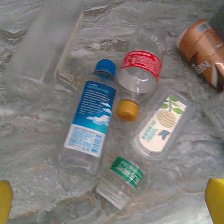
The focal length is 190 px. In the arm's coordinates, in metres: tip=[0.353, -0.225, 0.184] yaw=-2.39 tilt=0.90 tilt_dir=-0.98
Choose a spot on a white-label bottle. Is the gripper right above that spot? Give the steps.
White-label bottle: pixel (162, 125)
Where the gripper would land: (81, 201)
Offset right in the image ≈ 0.088 m
Offset up in the image ≈ 0.082 m
Image right, in the arm's axes = (cos(yaw), sin(yaw)) = (cos(-2.39), sin(-2.39)) = (-0.731, -0.683)
Image up, in the arm's axes = (-sin(yaw), cos(yaw)) = (0.683, -0.731)
Move = offset right · image right + offset up · image up = 0.088 · (-0.731, -0.683) + 0.082 · (0.683, -0.731) = (-0.008, -0.120) m
New position = tip + move = (0.353, -0.225) + (-0.008, -0.120) = (0.345, -0.345) m
Length of the move = √((-0.008)² + (-0.120)²) = 0.120 m
Lined up (within 0.02 m)? 0.120 ≥ 0.02, so no
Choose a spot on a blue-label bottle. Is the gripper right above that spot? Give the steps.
Blue-label bottle: pixel (90, 118)
Where the gripper would land: (81, 201)
Offset right in the image ≈ 0.001 m
Offset up in the image ≈ 0.086 m
Image right, in the arm's axes = (cos(yaw), sin(yaw)) = (cos(-2.39), sin(-2.39)) = (-0.731, -0.683)
Image up, in the arm's axes = (-sin(yaw), cos(yaw)) = (0.683, -0.731)
Move = offset right · image right + offset up · image up = 0.001 · (-0.731, -0.683) + 0.086 · (0.683, -0.731) = (0.058, -0.064) m
New position = tip + move = (0.353, -0.225) + (0.058, -0.064) = (0.411, -0.289) m
Length of the move = √(0.058² + (-0.064)²) = 0.086 m
Lined up (within 0.02 m)? 0.086 ≥ 0.02, so no
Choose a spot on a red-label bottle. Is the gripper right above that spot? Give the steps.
Red-label bottle: pixel (140, 73)
Where the gripper would land: (81, 201)
Offset right in the image ≈ 0.066 m
Offset up in the image ≈ 0.157 m
Image right, in the arm's axes = (cos(yaw), sin(yaw)) = (cos(-2.39), sin(-2.39)) = (-0.731, -0.683)
Image up, in the arm's axes = (-sin(yaw), cos(yaw)) = (0.683, -0.731)
Move = offset right · image right + offset up · image up = 0.066 · (-0.731, -0.683) + 0.157 · (0.683, -0.731) = (0.059, -0.160) m
New position = tip + move = (0.353, -0.225) + (0.059, -0.160) = (0.412, -0.385) m
Length of the move = √(0.059² + (-0.160)²) = 0.171 m
Lined up (within 0.02 m)? 0.171 ≥ 0.02, so no
